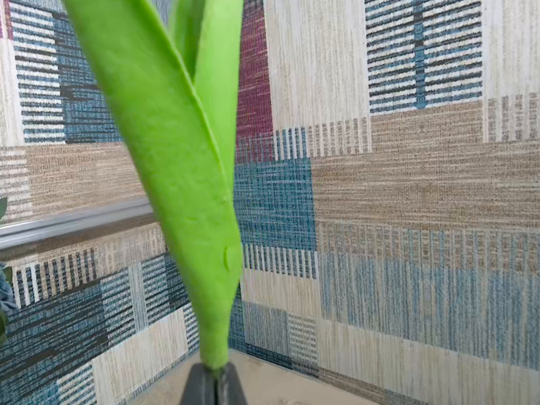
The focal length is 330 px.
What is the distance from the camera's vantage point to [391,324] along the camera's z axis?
0.70 meters

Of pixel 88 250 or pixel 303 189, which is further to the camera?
pixel 303 189

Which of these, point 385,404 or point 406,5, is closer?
point 406,5

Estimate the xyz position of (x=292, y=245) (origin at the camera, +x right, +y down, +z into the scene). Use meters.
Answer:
(0.041, 0.090, 0.776)

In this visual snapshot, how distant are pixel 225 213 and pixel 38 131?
58.0 cm

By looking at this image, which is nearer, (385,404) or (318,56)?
(318,56)

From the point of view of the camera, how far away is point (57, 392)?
548 mm

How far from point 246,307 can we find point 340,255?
11.88 inches

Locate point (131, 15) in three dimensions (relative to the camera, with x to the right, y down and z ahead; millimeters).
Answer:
(-28, -35, 61)

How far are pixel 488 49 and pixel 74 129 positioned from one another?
0.69 m

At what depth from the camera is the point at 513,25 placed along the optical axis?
53.3 centimetres

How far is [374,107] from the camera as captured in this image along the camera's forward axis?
0.64m

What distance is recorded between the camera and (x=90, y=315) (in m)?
0.60

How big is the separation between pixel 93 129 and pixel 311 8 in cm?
48.2

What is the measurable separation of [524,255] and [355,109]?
336mm

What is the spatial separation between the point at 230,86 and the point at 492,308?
668 millimetres

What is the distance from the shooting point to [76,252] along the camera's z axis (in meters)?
0.58

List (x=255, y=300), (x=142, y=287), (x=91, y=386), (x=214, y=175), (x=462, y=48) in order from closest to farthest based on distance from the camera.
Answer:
(x=214, y=175) < (x=462, y=48) < (x=91, y=386) < (x=142, y=287) < (x=255, y=300)

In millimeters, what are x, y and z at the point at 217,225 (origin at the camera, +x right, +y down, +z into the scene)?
(-14, 5, 81)

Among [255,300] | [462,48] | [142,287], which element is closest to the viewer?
[462,48]

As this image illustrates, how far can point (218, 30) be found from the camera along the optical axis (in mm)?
81

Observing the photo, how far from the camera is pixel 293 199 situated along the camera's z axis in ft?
2.47

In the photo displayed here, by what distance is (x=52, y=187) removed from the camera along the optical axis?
1.733 feet
